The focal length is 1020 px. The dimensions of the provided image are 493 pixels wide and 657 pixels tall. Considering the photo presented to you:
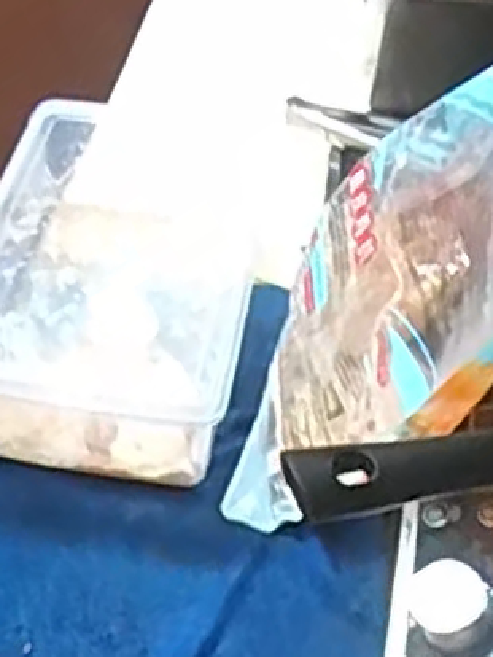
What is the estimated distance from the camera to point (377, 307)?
2.044 feet

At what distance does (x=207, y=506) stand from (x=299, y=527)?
2.34 inches

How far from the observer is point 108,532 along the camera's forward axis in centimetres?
64.0

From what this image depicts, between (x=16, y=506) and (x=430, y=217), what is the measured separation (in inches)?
12.42

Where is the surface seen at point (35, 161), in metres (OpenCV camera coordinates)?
(-0.157, -0.124, 0.740)

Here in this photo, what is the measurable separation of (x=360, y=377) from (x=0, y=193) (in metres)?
0.28

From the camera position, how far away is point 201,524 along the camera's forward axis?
65.1 centimetres

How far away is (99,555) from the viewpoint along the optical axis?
0.63 meters

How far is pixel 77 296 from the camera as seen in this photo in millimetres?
658

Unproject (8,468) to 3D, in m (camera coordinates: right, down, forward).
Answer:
(-0.159, 0.093, 0.670)

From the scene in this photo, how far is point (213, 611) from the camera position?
2.015 feet

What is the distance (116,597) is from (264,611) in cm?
8.9

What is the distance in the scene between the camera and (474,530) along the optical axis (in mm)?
572

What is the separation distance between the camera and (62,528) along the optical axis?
63.7 centimetres

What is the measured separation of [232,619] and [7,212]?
1.019ft

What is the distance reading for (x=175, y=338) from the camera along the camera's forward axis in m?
0.65

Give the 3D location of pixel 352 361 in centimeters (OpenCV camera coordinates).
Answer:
(6.3, 2.0, 62.8)

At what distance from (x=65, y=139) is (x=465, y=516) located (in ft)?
1.31
